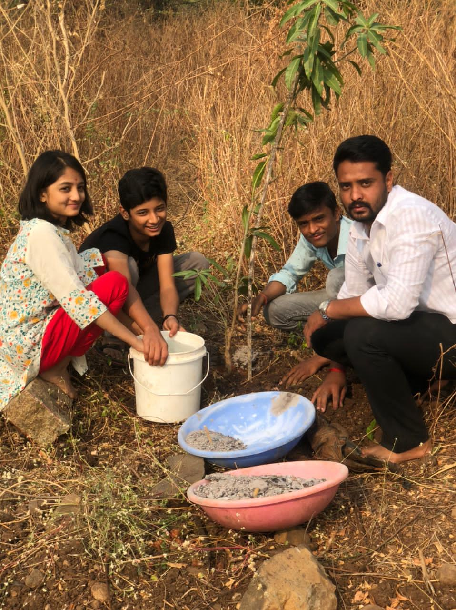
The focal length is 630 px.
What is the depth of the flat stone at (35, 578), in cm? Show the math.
Endpoints: (34, 568), (34, 588)
Physical size ≈ 6.6 cm
Apparent size = 588 - 568 = 20 px
Depth = focal length · physical size / apparent size = 630 · 6.6 / 20 = 207.9 cm
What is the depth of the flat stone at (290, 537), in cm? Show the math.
Endpoints: (274, 536), (310, 537)
Physical size ≈ 12.3 cm
Apparent size = √((310 - 274)² + (537 - 536)²) = 36 px
Depth = focal length · physical size / apparent size = 630 · 12.3 / 36 = 215.2 cm
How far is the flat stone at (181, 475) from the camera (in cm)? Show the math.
Endpoints: (151, 494), (203, 459)
Physical size ≈ 24.4 cm
Apparent size = √((203 - 151)² + (494 - 459)²) = 63 px
Depth = focal length · physical size / apparent size = 630 · 24.4 / 63 = 244.0 cm
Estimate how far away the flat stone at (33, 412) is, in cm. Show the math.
Endpoints: (22, 391), (66, 433)
Physical size ≈ 26.7 cm
Apparent size = √((66 - 22)² + (433 - 391)²) = 61 px
Depth = focal length · physical size / apparent size = 630 · 26.7 / 61 = 275.8 cm
